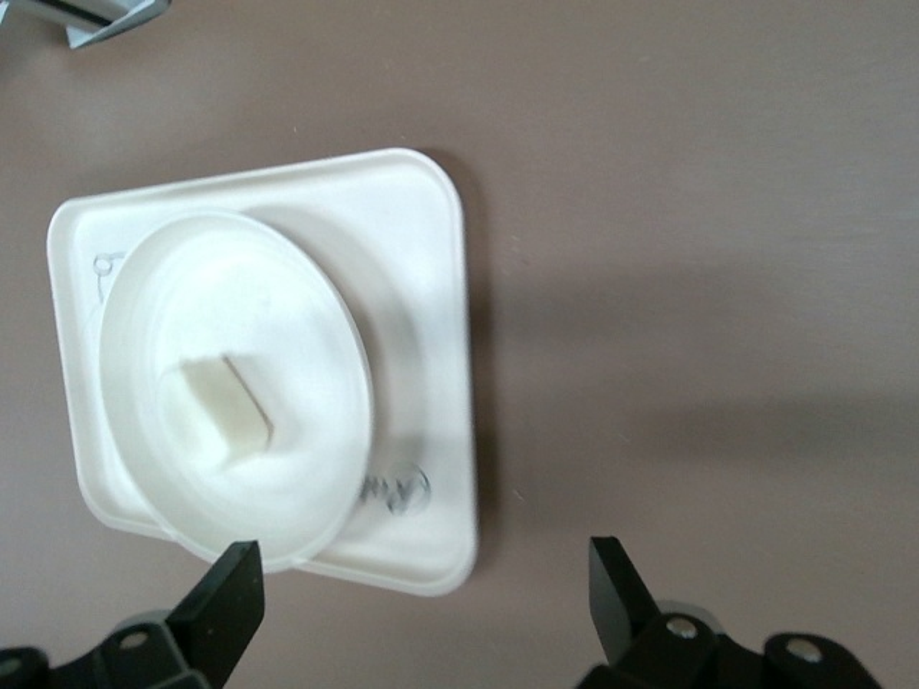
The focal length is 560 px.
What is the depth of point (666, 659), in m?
0.095
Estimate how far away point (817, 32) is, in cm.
19.2
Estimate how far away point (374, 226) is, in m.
0.270
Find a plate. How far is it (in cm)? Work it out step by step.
Pixel: (216, 286)
Opposite edges: (162, 226), (313, 554)
Size in the image = √((313 − 162)² + (554 − 226)²) = 361 px
Actual size ≈ 19.9 cm
Depth = focal length × actual size / size in the image = 560 × 19.9 / 361 = 30.9 cm
